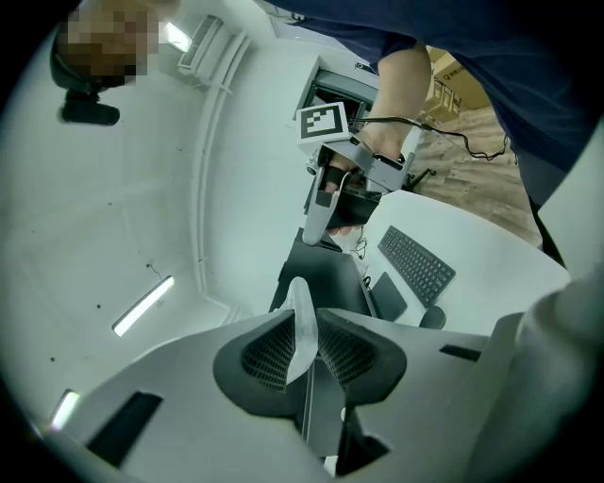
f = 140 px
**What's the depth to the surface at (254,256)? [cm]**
approximately 260 centimetres

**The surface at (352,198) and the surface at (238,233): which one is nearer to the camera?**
the surface at (352,198)

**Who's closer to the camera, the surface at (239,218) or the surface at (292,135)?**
the surface at (292,135)

